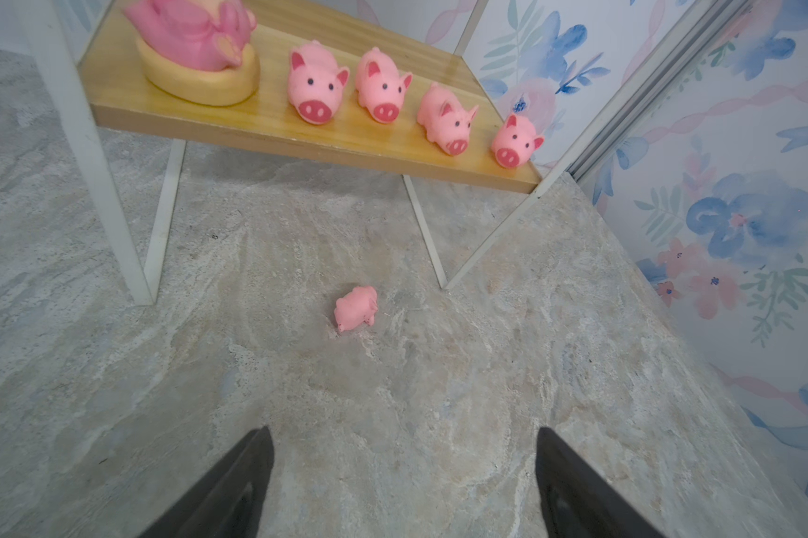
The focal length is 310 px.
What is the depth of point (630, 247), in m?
0.678
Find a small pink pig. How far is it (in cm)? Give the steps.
Position in the image: (316, 83)
Opposite edges: (314, 124), (321, 44)
Apparent size = sqrt((321 - 314)^2 + (124 - 44)^2) = 80 px
Physical size ≈ 4.5 cm
Distance from the camera = focal length * physical size / apparent size = 310 * 4.5 / 80 = 17.4 cm
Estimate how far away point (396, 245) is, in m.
0.385
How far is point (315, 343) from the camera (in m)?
0.280
